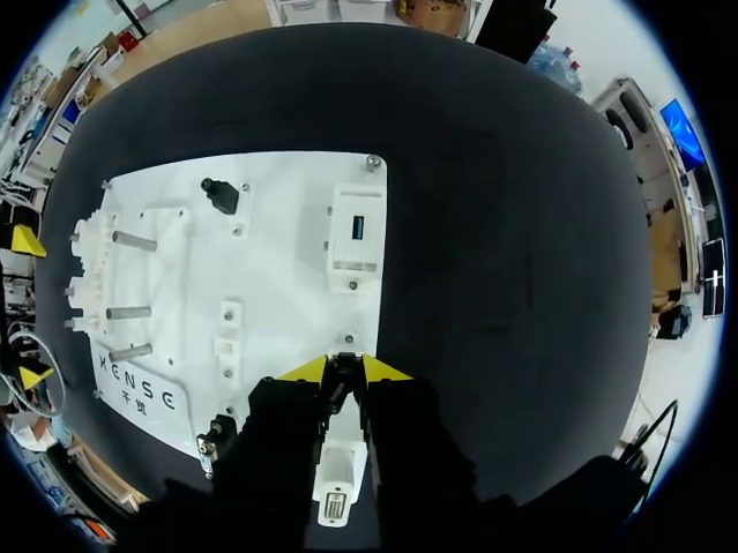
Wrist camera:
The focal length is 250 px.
Query: From the camera's viewpoint, is pixel (417, 122) closer in than pixel (397, 380)? Format: JSON
Result: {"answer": false}
Query: What distance is pixel (544, 258) from the camera at? Measure in inches. Format: JSON
Result: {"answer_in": 6.4}
Query: What's the as-the-crow-flies distance from pixel (330, 127) to pixel (397, 380)? Measure in inches. Format: JSON
Result: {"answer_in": 6.6}
Query: How far away does pixel (333, 99) sit from the point where this was shot? Measure in inches. Format: JSON
Result: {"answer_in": 6.2}
Query: What's the distance from my viewpoint to pixel (149, 327)? Measure in inches. Format: JSON
Result: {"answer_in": 5.0}
Query: Is pixel (379, 342) less than 10 inches out from the lens? Format: JSON
Result: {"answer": true}
Query: Tell me the distance between pixel (379, 342) and pixel (544, 258). Measure in inches. Format: JSON
Result: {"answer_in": 5.9}
Query: How far into the scene is pixel (330, 127), counting from the camera? Measure in inches. Format: JSON
Result: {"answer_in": 6.1}
